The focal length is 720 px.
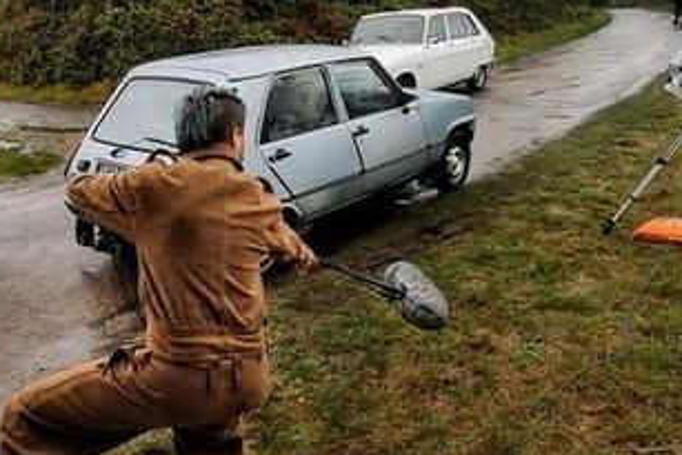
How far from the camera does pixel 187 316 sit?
7.29 ft

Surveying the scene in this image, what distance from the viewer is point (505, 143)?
1083cm

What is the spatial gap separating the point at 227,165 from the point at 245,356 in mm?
628

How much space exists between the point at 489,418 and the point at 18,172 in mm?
8917

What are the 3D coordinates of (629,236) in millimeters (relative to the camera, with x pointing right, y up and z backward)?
(2614, -79, -6573)

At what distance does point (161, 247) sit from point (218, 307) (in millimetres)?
261

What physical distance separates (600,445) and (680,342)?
127 cm

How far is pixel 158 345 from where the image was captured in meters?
2.25

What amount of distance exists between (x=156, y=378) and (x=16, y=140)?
12179 millimetres

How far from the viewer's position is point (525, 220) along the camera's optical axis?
7.12 meters

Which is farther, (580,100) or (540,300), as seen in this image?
(580,100)

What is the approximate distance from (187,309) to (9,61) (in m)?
23.2

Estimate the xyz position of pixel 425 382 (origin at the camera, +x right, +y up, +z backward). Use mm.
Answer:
(506, -938, -4338)

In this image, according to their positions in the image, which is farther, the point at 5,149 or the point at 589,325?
the point at 5,149

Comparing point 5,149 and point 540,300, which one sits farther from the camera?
point 5,149

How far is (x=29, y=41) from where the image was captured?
21384 millimetres

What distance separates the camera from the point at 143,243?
2.26 m

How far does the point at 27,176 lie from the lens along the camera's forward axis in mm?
10380

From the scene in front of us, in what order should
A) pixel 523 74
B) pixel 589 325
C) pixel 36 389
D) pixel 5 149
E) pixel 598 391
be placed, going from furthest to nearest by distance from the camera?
pixel 523 74, pixel 5 149, pixel 589 325, pixel 598 391, pixel 36 389

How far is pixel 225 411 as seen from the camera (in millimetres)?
2332

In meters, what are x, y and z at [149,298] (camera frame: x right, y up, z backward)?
(-0.62, -0.23, -2.29)

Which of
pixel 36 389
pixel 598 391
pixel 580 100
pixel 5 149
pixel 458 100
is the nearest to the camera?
pixel 36 389

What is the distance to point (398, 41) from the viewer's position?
13.5 metres
